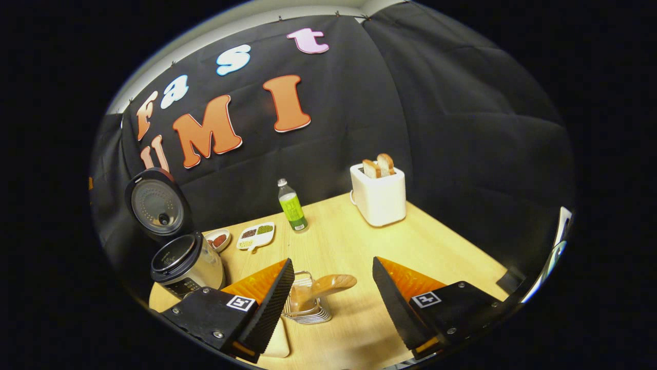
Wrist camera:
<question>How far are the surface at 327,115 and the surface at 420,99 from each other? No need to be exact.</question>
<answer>Roughly 18in in a straight line.</answer>
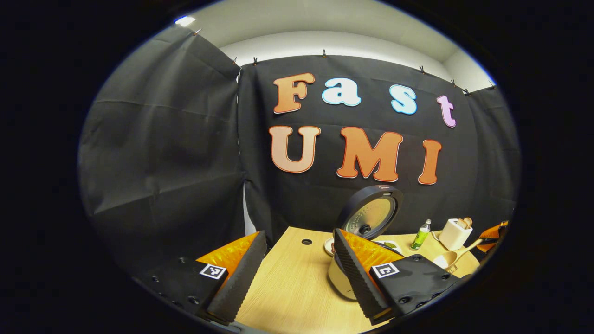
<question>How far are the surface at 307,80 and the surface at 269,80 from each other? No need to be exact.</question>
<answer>Roughly 11in in a straight line.</answer>
